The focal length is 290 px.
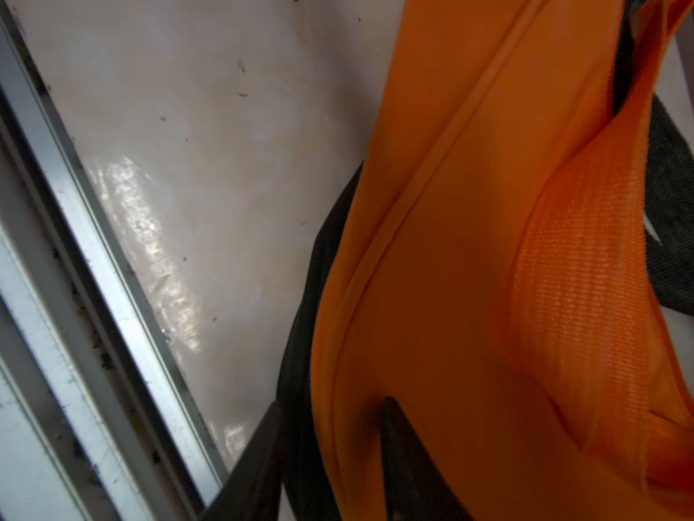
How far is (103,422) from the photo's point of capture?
96 millimetres

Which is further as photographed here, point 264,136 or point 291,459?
point 264,136

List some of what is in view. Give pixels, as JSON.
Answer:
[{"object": "bag", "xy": [448, 271]}]

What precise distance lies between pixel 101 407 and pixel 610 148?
0.20m

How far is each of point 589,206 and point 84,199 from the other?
0.565 ft

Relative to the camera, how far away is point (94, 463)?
9.6 cm

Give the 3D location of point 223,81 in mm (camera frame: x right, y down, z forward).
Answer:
(-43, -58, 97)

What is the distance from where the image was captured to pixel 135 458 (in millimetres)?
101

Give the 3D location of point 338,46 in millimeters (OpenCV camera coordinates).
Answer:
(-3, -74, 107)

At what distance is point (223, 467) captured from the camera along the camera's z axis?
110 millimetres

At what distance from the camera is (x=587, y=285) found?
107 millimetres

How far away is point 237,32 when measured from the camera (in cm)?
9.7

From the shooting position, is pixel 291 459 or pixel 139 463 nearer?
pixel 291 459

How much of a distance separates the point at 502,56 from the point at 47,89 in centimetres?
14.6

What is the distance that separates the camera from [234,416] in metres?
0.11

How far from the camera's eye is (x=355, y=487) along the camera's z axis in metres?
0.10

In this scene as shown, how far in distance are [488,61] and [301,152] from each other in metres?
0.07
